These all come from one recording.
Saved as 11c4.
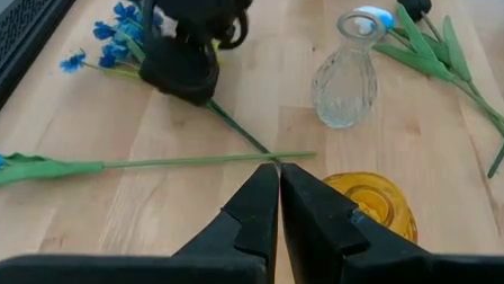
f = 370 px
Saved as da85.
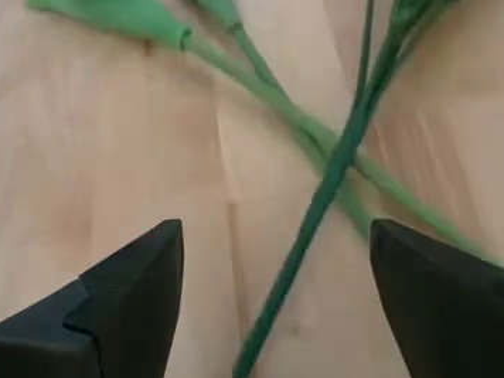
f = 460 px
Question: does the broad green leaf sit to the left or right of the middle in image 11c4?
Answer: Right

